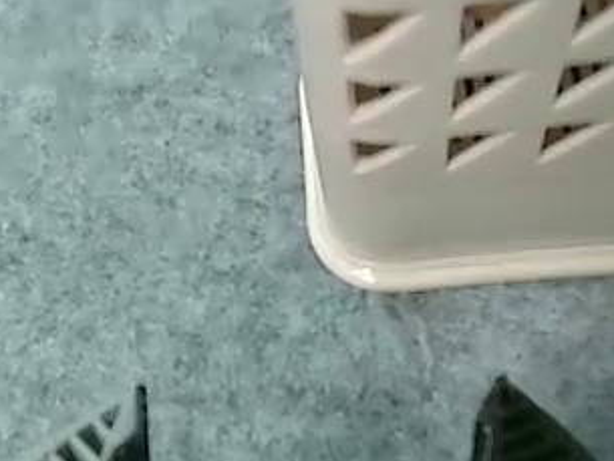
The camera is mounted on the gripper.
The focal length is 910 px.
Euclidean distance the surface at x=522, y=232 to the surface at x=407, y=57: 0.059 meters
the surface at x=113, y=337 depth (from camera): 0.190 meters
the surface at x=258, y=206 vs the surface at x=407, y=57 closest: the surface at x=407, y=57
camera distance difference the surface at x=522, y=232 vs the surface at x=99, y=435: 0.066 meters
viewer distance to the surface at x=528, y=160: 0.152 meters
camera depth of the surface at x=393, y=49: 0.126 meters
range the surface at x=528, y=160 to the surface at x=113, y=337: 0.092 meters
